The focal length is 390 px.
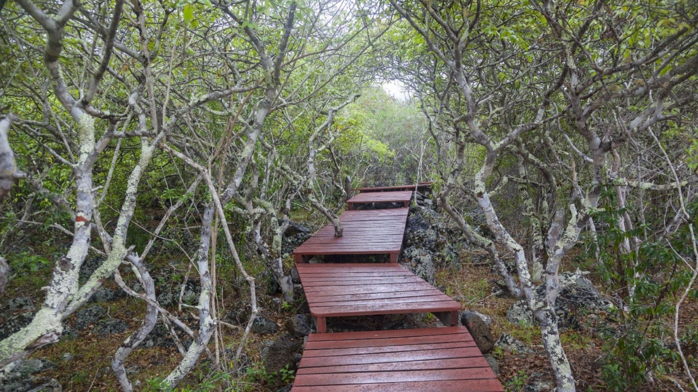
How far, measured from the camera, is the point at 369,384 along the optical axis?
9.51ft

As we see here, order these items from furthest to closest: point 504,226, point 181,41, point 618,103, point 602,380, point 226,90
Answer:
point 504,226 > point 618,103 > point 181,41 > point 602,380 > point 226,90

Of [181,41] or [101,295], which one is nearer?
[181,41]

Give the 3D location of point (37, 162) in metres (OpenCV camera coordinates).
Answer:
(-3.70, -0.40, 4.67)

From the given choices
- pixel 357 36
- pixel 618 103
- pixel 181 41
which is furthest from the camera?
pixel 357 36

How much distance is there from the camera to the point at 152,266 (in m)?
6.36

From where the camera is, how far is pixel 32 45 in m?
2.98

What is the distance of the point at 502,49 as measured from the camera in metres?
4.91

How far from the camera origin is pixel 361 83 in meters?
7.36

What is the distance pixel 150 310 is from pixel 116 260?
3.94ft

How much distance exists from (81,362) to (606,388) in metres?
5.55

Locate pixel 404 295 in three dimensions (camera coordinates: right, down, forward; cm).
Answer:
(57, 103, 404)

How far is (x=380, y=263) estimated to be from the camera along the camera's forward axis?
528 centimetres

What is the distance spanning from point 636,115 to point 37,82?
6.19m

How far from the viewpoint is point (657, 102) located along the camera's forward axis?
10.2 ft

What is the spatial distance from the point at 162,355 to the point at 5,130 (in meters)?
4.26

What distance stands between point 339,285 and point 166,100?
2964 millimetres

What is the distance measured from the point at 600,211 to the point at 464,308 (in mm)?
2640

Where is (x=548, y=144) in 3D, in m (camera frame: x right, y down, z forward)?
(2.69, -0.69, 5.29)

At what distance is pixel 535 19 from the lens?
3855 millimetres

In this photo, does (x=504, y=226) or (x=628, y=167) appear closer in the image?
(x=628, y=167)

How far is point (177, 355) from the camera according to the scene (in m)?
4.80

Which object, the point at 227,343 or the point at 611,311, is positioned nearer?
the point at 611,311
